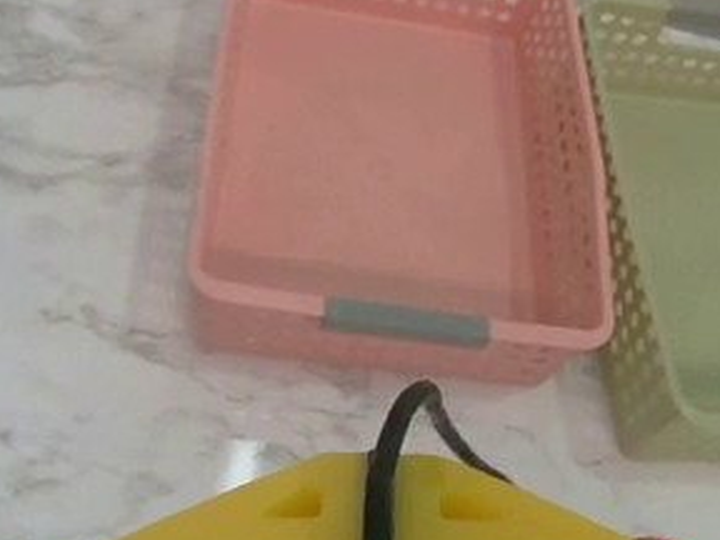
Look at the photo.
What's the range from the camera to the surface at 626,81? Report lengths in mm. It's 663 millimeters away.
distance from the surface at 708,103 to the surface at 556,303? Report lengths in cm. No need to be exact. Looks like 24 centimeters.
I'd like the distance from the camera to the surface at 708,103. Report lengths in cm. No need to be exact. It's about 68 centimeters away.
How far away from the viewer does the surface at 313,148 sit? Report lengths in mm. Looks like 599 millimeters.
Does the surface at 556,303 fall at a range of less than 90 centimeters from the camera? Yes
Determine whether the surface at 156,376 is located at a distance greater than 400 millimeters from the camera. Yes
